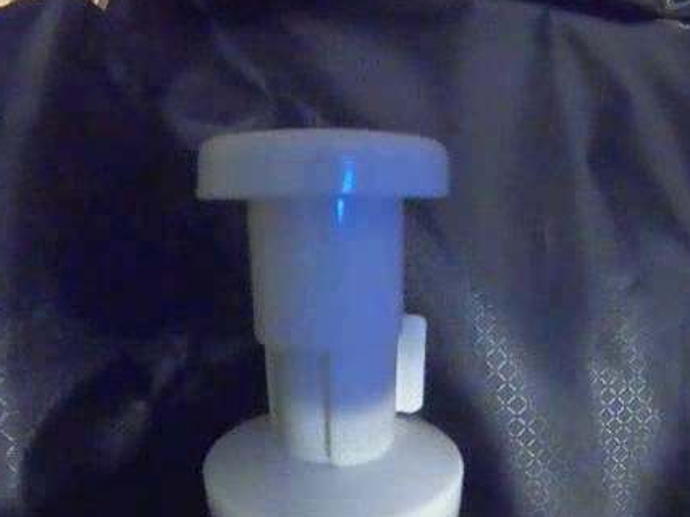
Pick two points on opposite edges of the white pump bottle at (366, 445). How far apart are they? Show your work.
True span ≈ 4.3 cm
Endpoints: (212, 447), (454, 444)
Span in the image = sqrt((454 - 212)^2 + (447 - 444)^2) = 242 px
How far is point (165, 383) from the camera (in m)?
0.12
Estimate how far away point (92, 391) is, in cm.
10.4
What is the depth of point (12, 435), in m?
0.09
